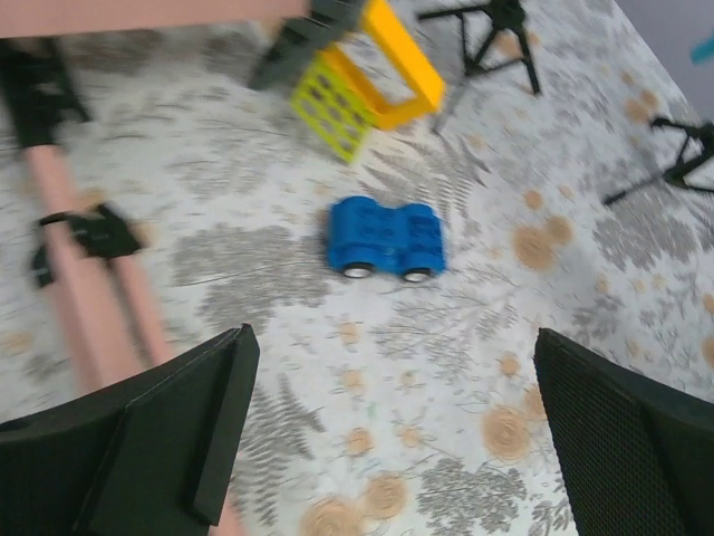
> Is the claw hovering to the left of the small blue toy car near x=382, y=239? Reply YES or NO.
NO
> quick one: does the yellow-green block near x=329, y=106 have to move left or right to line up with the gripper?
right
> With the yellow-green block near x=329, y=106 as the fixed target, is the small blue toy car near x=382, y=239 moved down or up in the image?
up
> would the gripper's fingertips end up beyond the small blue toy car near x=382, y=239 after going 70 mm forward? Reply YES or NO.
NO
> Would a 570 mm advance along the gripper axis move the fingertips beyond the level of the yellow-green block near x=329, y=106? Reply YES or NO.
YES
